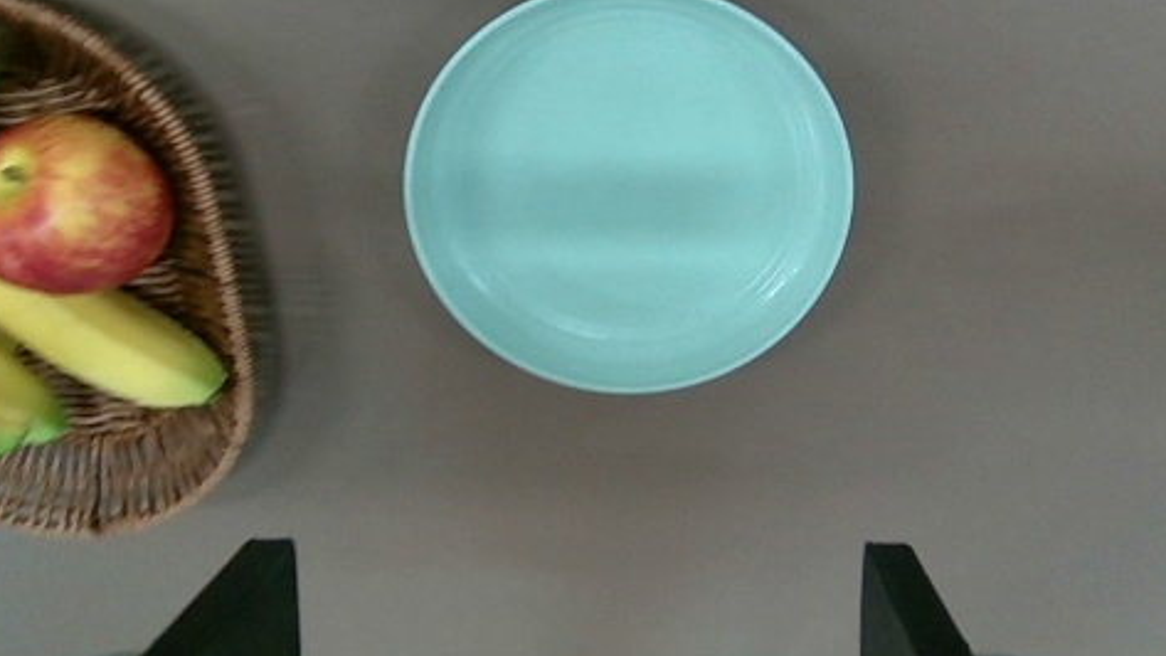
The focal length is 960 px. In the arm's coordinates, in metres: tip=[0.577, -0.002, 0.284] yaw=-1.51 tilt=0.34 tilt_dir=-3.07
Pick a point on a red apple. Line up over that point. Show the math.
Red apple: at (65, 203)
Spot straight below the gripper: (614, 76)
Offset right in the image ≈ -0.214 m
Offset up in the image ≈ -0.024 m
Image right, in the arm's axes = (cos(yaw), sin(yaw)) = (cos(-1.51), sin(-1.51)) = (0.061, -0.998)
Image up, in the arm's axes = (-sin(yaw), cos(yaw)) = (0.998, 0.061)
Move = offset right · image right + offset up · image up = -0.214 · (0.061, -0.998) + (-0.024) · (0.998, 0.061) = (-0.037, 0.212) m
New position = tip + move = (0.577, -0.002) + (-0.037, 0.212) = (0.540, 0.210) m
Distance to move = √((-0.037)² + 0.212²) = 0.215 m
Lined up before the move (within 0.02 m)? 0.215 ≥ 0.02, so no
